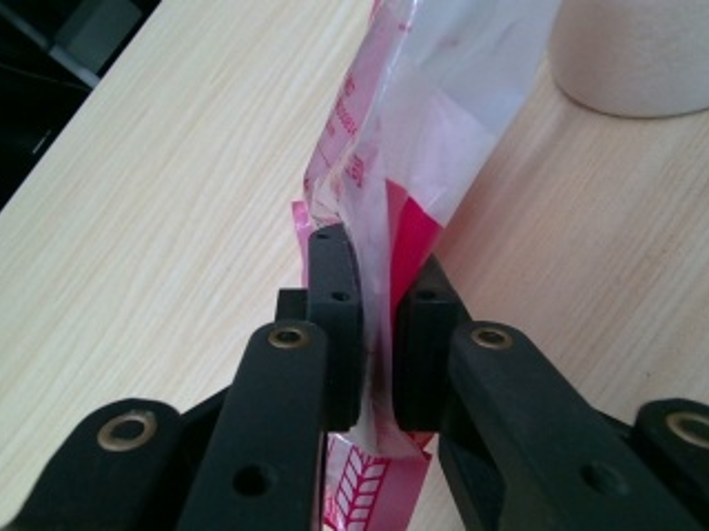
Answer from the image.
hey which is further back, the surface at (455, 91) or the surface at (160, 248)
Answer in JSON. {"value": "surface at (160, 248)"}
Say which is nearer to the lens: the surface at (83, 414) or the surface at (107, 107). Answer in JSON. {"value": "surface at (83, 414)"}
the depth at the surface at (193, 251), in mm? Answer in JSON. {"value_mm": 255}
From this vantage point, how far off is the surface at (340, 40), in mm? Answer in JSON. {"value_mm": 270}
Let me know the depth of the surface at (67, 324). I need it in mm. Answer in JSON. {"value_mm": 287}
